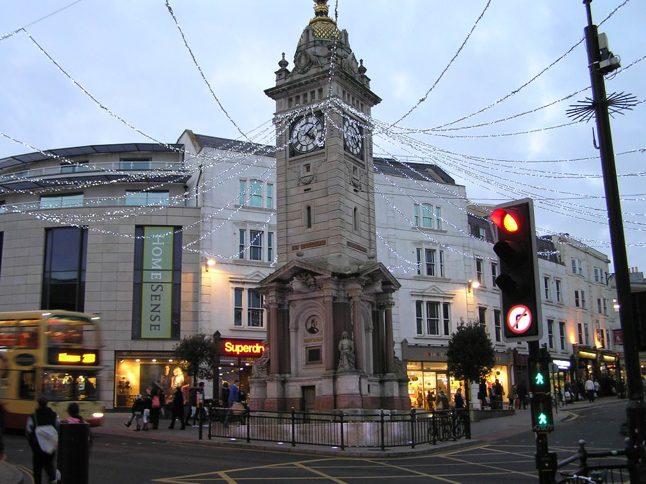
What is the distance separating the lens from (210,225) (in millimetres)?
40192

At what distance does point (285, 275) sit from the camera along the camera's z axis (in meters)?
26.4

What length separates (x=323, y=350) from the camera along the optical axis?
25.7 meters

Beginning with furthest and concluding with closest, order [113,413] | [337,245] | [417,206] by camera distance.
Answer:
[417,206], [113,413], [337,245]

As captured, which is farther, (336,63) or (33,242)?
(33,242)

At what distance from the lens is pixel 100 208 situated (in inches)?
1589

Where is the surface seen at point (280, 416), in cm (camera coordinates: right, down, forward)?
(-153, 622, 2401)

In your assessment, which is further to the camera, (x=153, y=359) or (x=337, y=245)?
(x=153, y=359)

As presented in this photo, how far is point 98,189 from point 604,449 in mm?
34635

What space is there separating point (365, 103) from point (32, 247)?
23.0 m

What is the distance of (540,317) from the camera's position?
6982mm

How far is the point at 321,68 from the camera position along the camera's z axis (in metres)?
28.2

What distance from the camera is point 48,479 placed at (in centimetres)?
1203

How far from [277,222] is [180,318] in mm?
14291

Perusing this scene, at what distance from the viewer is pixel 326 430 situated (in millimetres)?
21710

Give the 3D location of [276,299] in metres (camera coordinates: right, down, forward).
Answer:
(-1.86, 2.26, 26.69)

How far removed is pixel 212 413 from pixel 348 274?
7.21 meters

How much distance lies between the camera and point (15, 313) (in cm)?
2289

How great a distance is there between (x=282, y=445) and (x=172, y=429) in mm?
7349

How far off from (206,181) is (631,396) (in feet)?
116

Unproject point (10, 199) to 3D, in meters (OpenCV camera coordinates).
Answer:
(-21.03, -2.89, 45.26)

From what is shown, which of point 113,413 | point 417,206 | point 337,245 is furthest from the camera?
point 417,206
